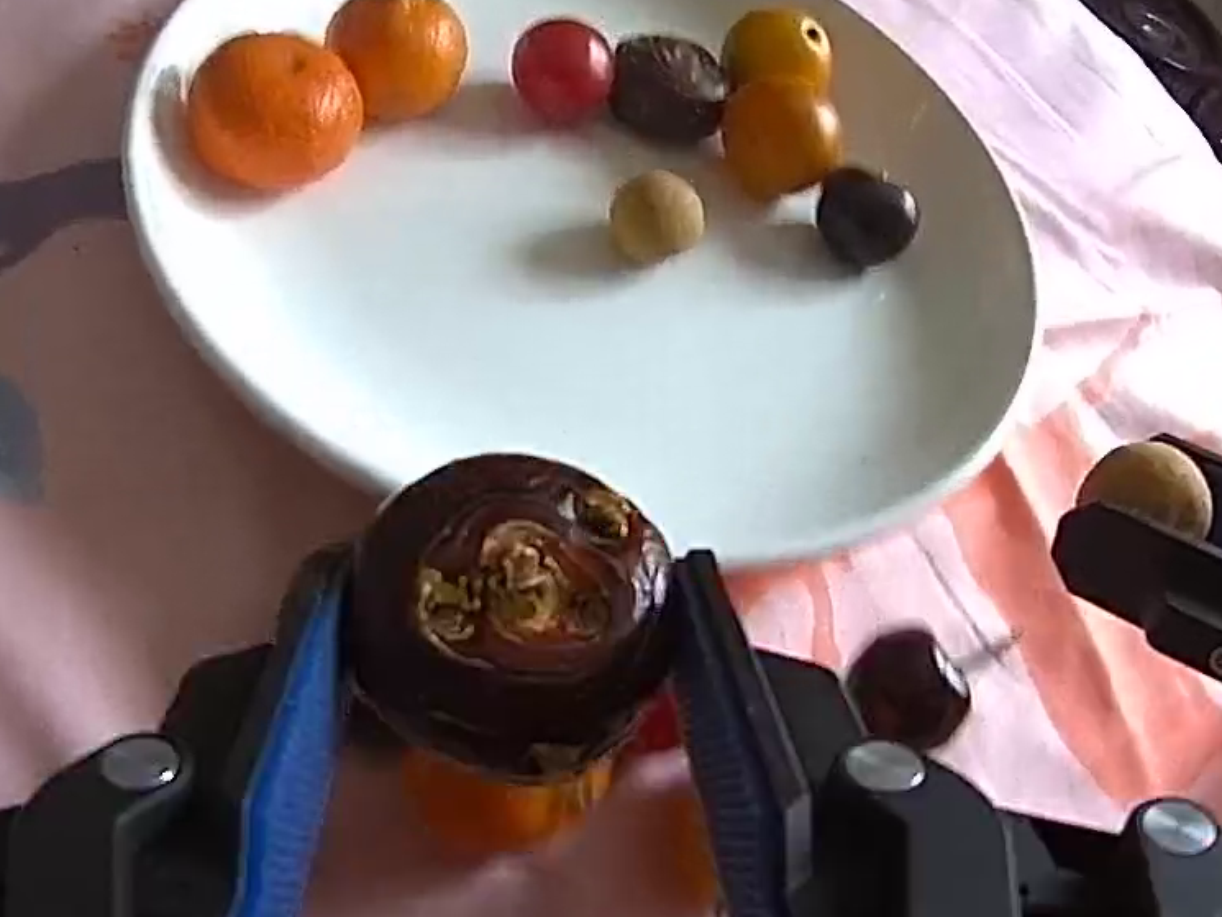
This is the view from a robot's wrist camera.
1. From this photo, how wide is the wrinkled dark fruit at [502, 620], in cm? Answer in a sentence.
To fit around the wrinkled dark fruit at [502, 620], the fingers should spread 3.7 cm.
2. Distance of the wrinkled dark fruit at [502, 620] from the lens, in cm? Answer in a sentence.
Measured from the camera, the wrinkled dark fruit at [502, 620] is 11.0 cm away.
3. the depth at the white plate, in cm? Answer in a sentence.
The estimated depth of the white plate from the camera is 25.3 cm.
